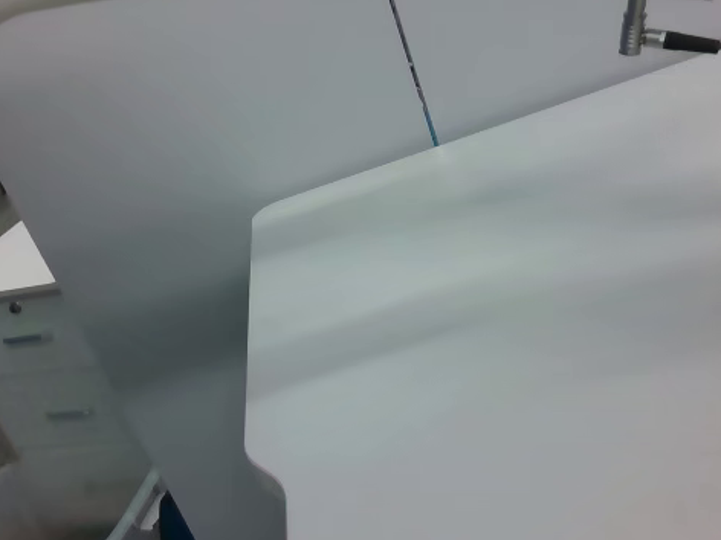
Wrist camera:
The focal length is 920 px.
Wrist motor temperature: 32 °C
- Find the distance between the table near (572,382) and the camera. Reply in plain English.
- The distance between the lens and the table near (572,382) is 50.2cm.
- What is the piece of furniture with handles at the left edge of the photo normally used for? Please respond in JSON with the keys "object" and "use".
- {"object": "drawer cabinet", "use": "storing items"}
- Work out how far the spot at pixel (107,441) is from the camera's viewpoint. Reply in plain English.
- The spot at pixel (107,441) appears at a camera distance of 170.6cm.
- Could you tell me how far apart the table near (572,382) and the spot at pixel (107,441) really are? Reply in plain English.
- Measured in 3D, the distance from the table near (572,382) to the spot at pixel (107,441) is 135.8cm.
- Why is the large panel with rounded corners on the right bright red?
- It is not red; it is white.
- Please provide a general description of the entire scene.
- The view is dominated by large, smooth, pale surfaces, with a white panel with rounded corners in front of a greyer one. A metal connector with a black cable end is visible at the upper right, and part of a pale unit with handles appears at the left.
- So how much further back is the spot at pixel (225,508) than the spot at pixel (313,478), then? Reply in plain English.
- The extra depth of the spot at pixel (225,508) over the spot at pixel (313,478) is 56.5cm.
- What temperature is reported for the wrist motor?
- 32 °C
